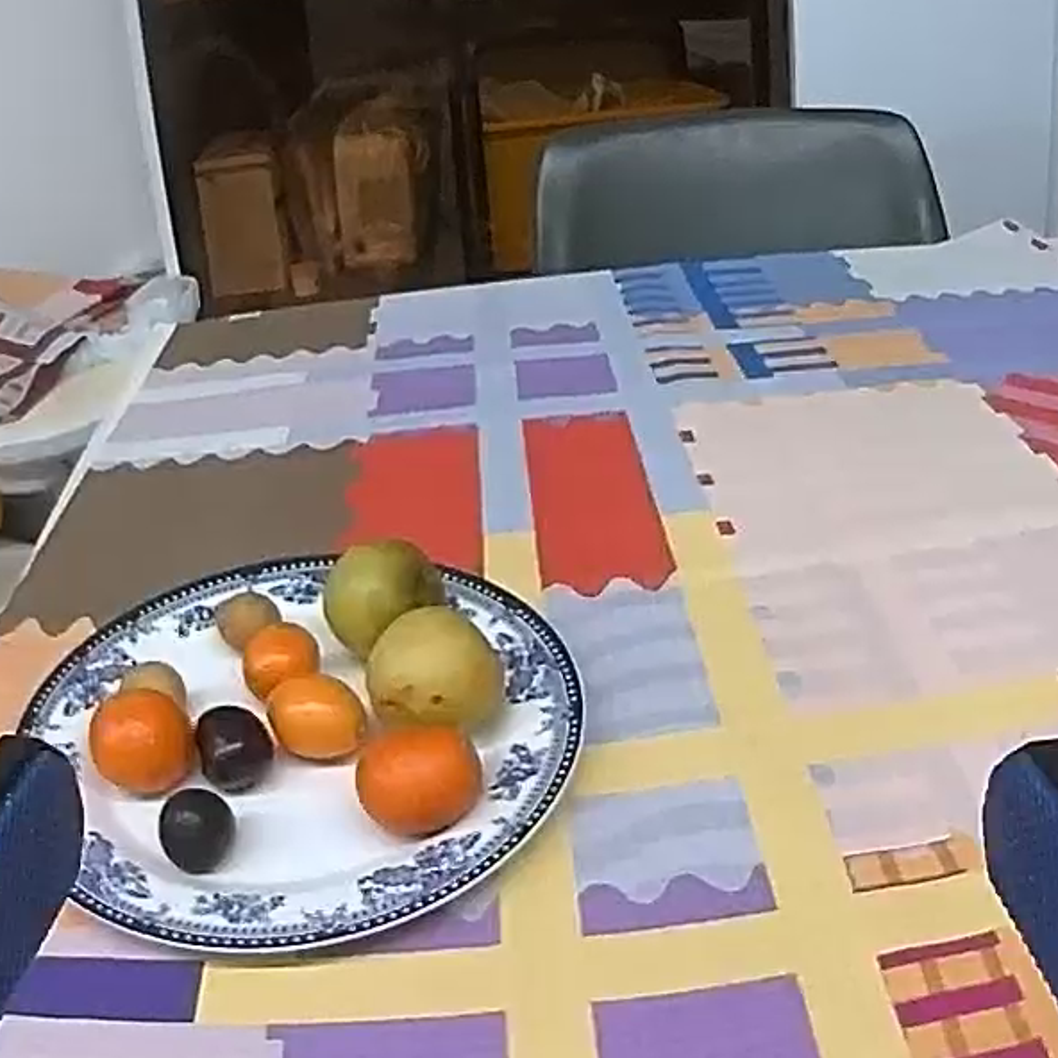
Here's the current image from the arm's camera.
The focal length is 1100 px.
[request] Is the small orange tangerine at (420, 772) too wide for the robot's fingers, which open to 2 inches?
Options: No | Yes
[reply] No
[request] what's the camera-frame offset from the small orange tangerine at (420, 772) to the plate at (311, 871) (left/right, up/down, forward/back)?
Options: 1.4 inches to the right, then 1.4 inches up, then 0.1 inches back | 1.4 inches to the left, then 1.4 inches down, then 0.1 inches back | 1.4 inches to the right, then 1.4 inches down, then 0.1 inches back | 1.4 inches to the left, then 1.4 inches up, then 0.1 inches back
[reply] 1.4 inches to the left, then 1.4 inches down, then 0.1 inches back
